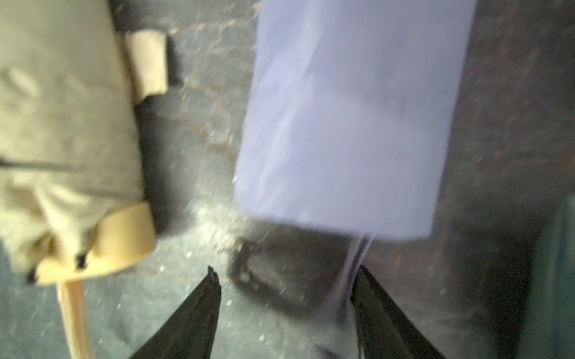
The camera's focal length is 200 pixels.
distance from camera to the surface at <177, 65> (millimeters): 107
distance from camera to the surface at <157, 22> (millimeters): 108
distance from camera to the surface at <396, 234> (millimeters): 96
distance from camera to the surface at <484, 81> (millimeters): 87
distance from camera to the surface at <108, 204> (millimeters): 84
distance from camera to the surface at <165, 273> (millimeters): 114
